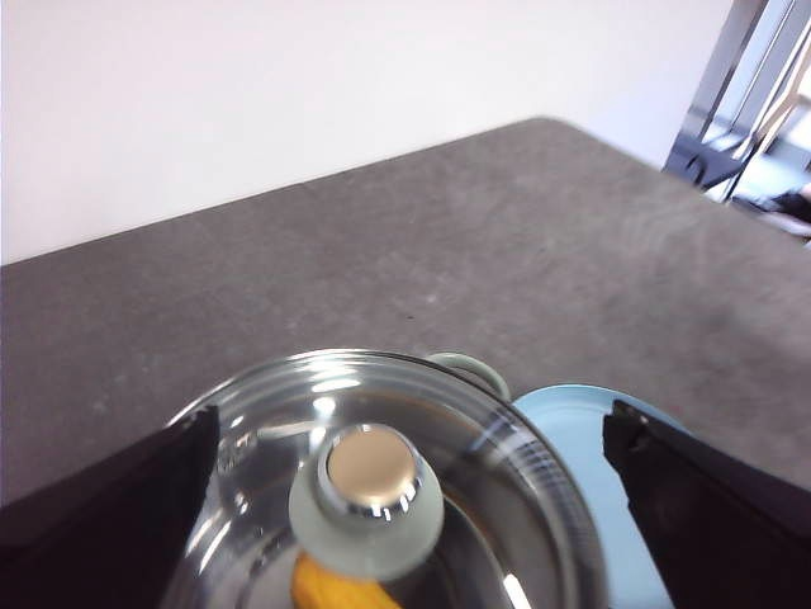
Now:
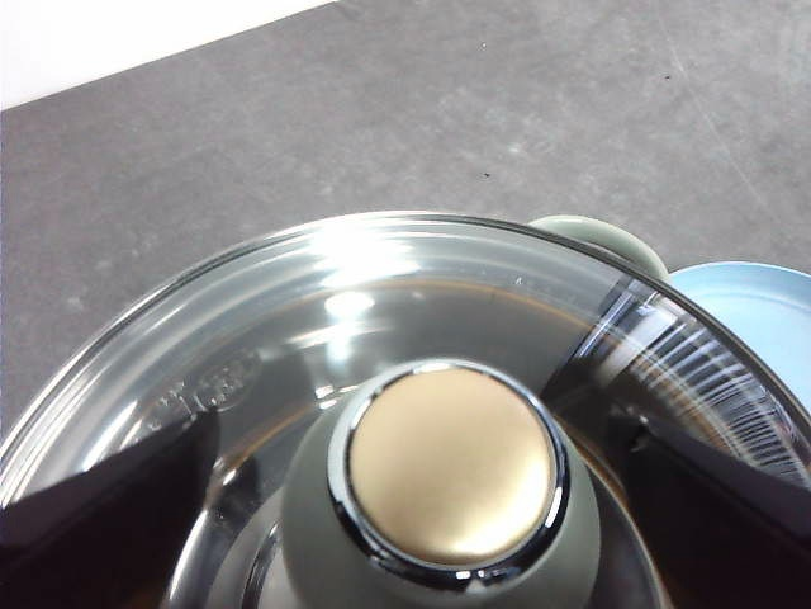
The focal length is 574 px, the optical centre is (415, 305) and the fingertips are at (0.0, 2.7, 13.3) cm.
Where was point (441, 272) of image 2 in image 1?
[375, 386]
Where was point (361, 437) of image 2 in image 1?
[333, 456]
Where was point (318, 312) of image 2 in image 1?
[299, 410]
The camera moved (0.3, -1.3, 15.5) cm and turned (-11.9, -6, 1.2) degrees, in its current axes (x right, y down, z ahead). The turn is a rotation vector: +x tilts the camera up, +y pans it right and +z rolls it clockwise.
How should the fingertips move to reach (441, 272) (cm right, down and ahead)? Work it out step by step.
Match in image 1: (375, 386)
Lens distortion: small
Without the rotation = (375, 386) rotated by (11.9, 6, -1.2) degrees = (436, 266)
Shift in y = 266 - 272 = -6 px, too small to triangulate
Depth ≈ 22.2 cm
Right of the camera = (x - centre x) × depth / focal length = (441 - 415) × 22.2 / 574 = 1.0 cm
Down from the camera = (y - centre y) × depth / focal length = (272 - 305) × 22.2 / 574 = -1.3 cm
Offset = (right, down, depth) - fingertips = (1.0, -1.3, 22.2) - (0.0, 2.7, 13.3) = (1.0, -4.0, 8.9) cm
Would the fingertips close on that exact spot? no
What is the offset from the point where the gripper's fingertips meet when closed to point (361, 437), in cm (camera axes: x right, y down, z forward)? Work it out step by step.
Match in image 1: (333, 456)
Lens distortion: small
Without the rotation = (333, 456) rotated by (11.9, 6, -1.2) degrees = (397, 334)
Shift in y = 334 - 437 = -103 px
Pixels from centre = 334 - 305 = 29 px
Depth = (focal length × move down - pixels from centre × move ahead) / shift = (574 × (-1.3) - 29 × 15.5) / (-103) = (-746.2 - 449.5) / (-103) = -1195.7 / (-103) = 11.6 cm
Right of the camera = (x - centre x) × depth / focal length = (361 - 415) × 11.6 / 574 = -1.1 cm
Down from the camera = (y - centre y) × depth / focal length = (437 - 305) × 11.6 / 574 = 2.7 cm
Offset = (right, down, depth) - fingertips = (-1.1, 2.7, 11.6) - (0.0, 2.7, 13.3) = (-1.1, 0.0, -1.7) cm
Would the fingertips close on that exact spot? yes
